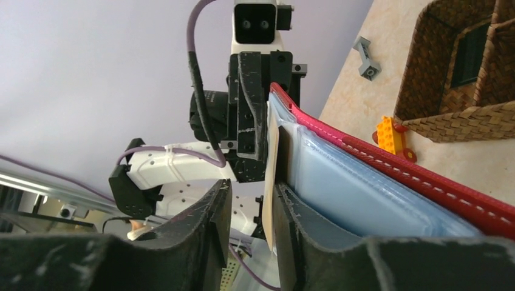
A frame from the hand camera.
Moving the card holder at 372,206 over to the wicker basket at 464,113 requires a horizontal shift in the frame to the right.
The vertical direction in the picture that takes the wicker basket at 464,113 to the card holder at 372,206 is down.
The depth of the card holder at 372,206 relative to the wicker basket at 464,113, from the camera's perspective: closer.
